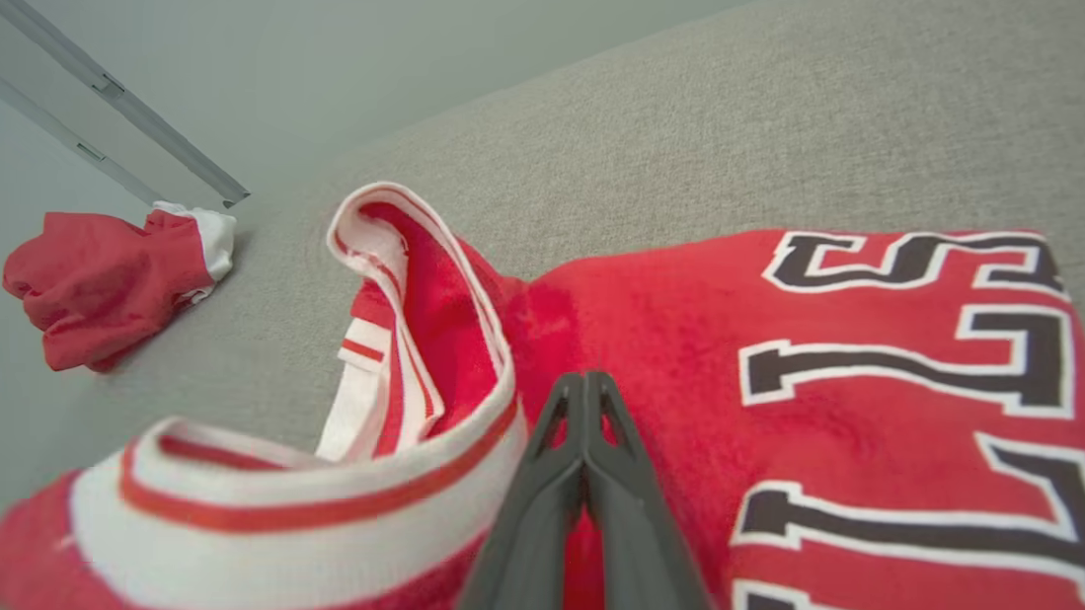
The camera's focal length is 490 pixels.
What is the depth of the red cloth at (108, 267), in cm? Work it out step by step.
Actual size ≈ 12.8 cm
Edges: (36, 325), (174, 216)
Apparent size = √((174 − 36)² + (325 − 216)²) = 176 px
Distance = focal length × actual size / apparent size = 490 × 12.8 / 176 = 35.6 cm
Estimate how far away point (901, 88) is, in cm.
17.1
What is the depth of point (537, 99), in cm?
30.3
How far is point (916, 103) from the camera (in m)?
0.16
